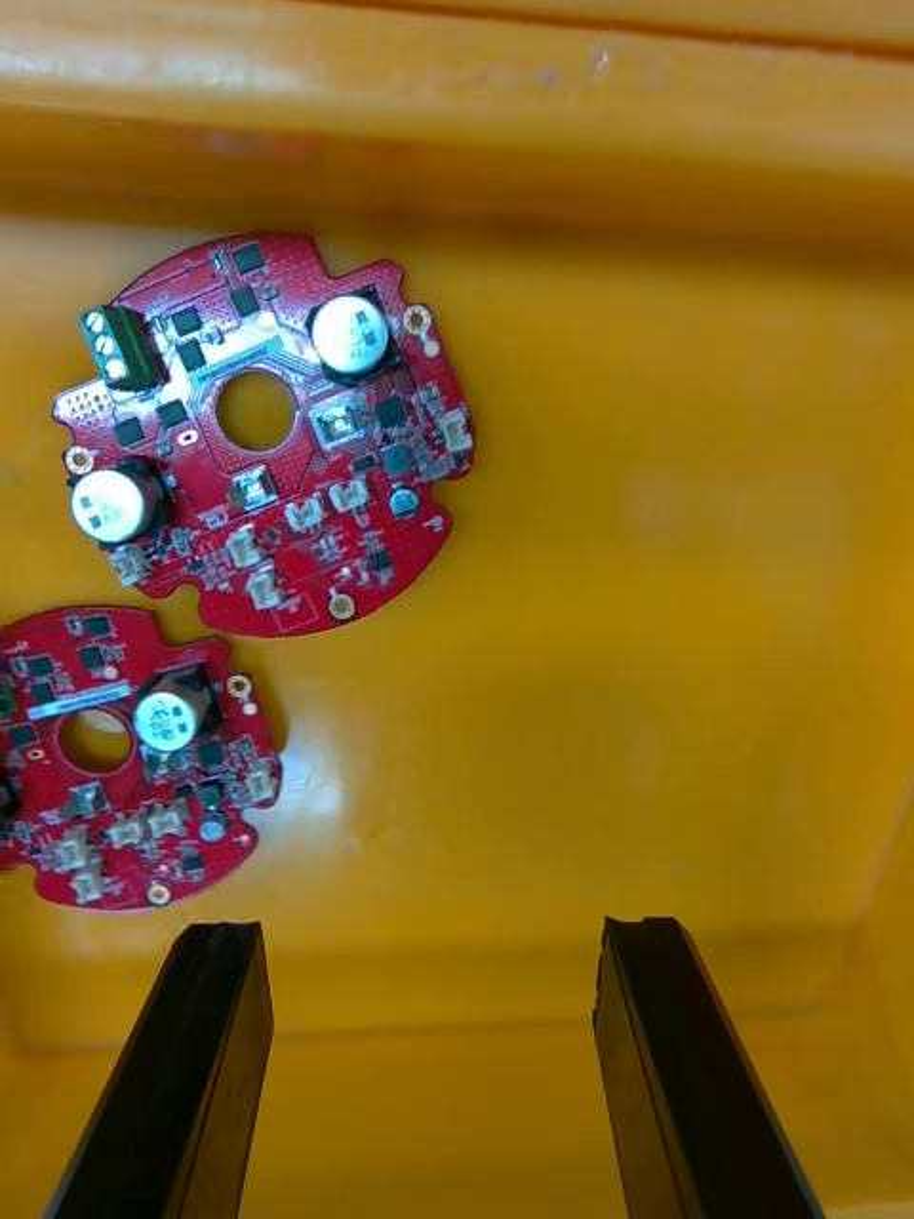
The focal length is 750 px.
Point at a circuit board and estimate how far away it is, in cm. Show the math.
Location: (351, 505)
Opposite edges: (198, 246), (325, 627)
Apparent size = √((325 − 198)² + (627 − 246)²) = 402 px
Physical size ≈ 9.1 cm
Depth = focal length × physical size / apparent size = 750 × 9.1 / 402 = 17.0 cm
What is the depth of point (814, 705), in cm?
22.9
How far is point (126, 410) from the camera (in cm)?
17.2
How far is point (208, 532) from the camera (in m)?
0.179
